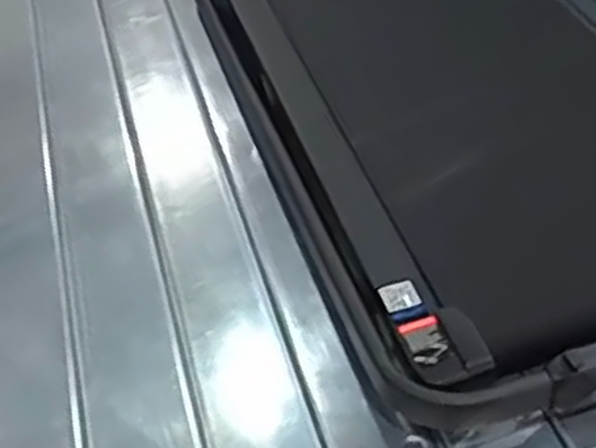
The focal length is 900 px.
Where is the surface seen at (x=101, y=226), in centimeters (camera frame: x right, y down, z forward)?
(-23.2, 0.2, 110.5)

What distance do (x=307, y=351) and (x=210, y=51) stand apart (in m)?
0.634

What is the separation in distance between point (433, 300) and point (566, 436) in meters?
0.172

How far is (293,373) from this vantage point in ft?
2.984

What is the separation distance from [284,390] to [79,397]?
19.3 centimetres

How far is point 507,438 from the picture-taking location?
2.671 ft

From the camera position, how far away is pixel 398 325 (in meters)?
0.835

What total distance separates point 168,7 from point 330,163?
626 mm

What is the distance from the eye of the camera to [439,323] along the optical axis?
81.5 centimetres

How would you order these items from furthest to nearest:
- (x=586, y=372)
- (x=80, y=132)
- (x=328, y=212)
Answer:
(x=80, y=132)
(x=328, y=212)
(x=586, y=372)

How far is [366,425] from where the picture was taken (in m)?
0.830

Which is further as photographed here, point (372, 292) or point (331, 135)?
point (331, 135)

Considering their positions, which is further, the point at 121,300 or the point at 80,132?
the point at 80,132

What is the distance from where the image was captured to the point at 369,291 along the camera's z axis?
34.43 inches

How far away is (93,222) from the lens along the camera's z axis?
3.643 feet

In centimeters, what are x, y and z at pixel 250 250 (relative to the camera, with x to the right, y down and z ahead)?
(-5.4, 3.0, 105.3)

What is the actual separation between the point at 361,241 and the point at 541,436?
268mm

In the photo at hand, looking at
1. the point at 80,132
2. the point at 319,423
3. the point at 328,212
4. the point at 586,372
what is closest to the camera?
the point at 586,372

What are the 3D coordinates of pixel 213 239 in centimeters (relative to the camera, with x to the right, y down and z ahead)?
(-9.8, 1.8, 107.4)

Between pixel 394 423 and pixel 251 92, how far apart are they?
1.778 ft

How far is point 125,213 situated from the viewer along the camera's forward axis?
1119mm

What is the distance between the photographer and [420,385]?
30.89 inches

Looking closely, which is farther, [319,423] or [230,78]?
[230,78]
